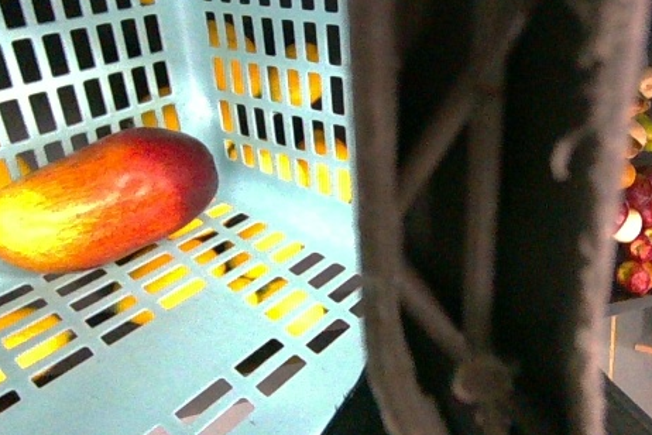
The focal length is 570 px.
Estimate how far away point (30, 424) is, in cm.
21.2
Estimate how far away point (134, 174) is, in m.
0.263
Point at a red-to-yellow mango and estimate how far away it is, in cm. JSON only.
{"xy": [100, 199], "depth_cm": 25.5}
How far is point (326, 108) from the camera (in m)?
0.293
